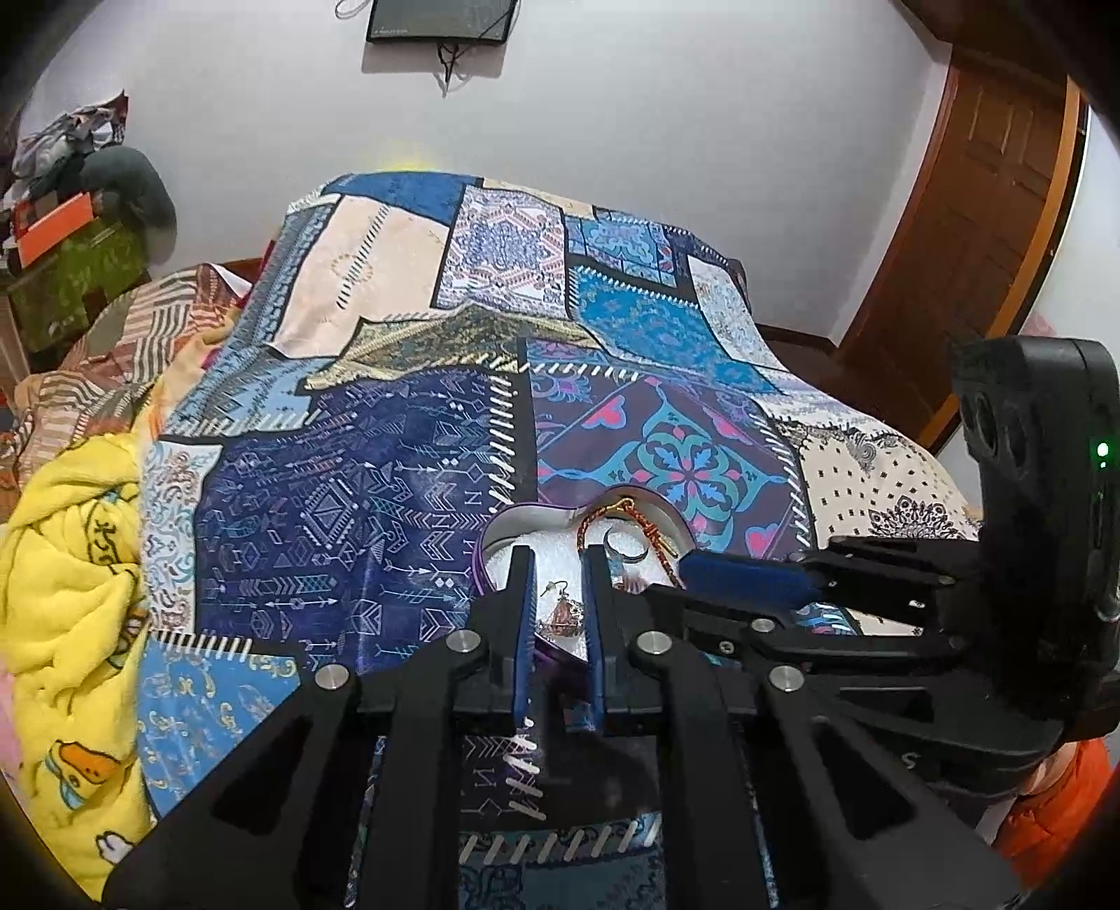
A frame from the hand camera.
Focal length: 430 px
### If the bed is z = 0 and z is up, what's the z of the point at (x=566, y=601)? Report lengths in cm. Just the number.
1.9

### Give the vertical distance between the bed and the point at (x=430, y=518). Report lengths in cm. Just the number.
0.0

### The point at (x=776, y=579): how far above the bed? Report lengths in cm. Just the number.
6.3

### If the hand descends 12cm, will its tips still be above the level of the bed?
no

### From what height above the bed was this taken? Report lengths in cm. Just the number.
17.6

